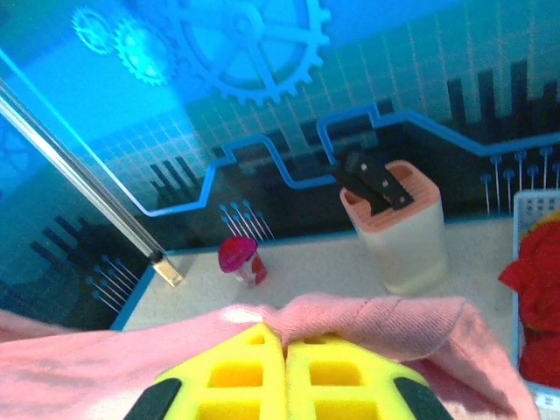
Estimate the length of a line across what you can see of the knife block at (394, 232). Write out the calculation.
Actual span: about 12.0 cm
Edges: (368, 245), (441, 210)
Apparent span = sqrt((441 - 368)^2 + (245 - 210)^2) = 81 px
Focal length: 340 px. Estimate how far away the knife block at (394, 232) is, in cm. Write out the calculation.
Depth = focal length * actual span / apparent span = 340 * 12.0 / 81 = 50.4 cm
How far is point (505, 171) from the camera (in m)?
0.618
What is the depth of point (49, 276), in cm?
82.0
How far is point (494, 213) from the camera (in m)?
0.682
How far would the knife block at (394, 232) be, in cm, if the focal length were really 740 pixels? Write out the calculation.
Depth = focal length * actual span / apparent span = 740 * 12.0 / 81 = 109.6 cm
